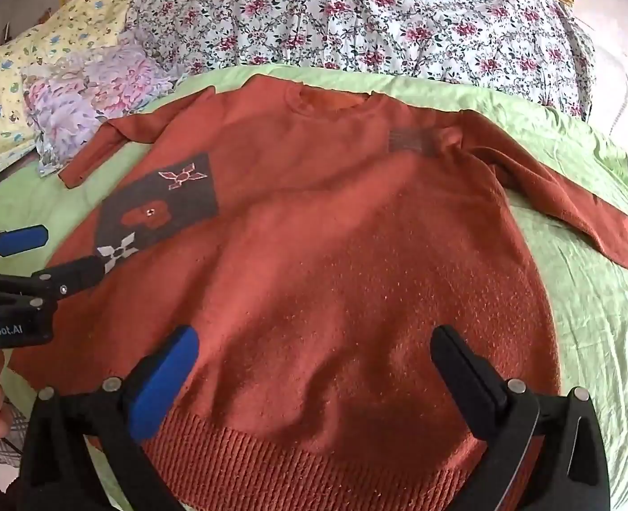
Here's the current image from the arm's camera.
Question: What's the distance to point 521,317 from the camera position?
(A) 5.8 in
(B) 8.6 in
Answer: (A) 5.8 in

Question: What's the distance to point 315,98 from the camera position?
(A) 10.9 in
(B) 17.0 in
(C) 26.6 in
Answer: (B) 17.0 in

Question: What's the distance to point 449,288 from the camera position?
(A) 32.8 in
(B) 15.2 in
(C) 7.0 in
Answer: (C) 7.0 in

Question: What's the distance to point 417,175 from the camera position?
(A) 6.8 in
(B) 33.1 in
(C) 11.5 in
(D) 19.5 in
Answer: (C) 11.5 in

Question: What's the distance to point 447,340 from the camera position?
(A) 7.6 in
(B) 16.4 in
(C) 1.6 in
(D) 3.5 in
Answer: (D) 3.5 in

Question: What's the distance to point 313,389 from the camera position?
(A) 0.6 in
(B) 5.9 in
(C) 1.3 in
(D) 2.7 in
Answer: (B) 5.9 in

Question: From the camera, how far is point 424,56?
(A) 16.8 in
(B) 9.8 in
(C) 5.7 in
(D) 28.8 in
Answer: (A) 16.8 in

